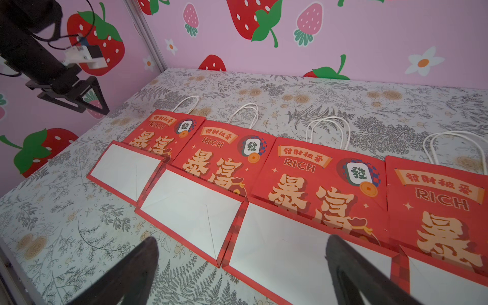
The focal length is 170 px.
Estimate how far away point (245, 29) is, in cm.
54.9
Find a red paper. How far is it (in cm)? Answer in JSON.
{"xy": [438, 201], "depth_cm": 26.2}
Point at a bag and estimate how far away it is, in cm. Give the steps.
Pixel: (224, 156)
Opposite edges: (209, 182), (235, 125)
Size in the image = sqrt((235 - 209)^2 + (182 - 125)^2) = 63 px
Real size: about 15.6 cm
Distance from the camera = focal length * real size / size in the image = 170 * 15.6 / 63 = 42.1 cm
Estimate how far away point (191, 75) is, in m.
0.714
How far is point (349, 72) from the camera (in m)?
0.495
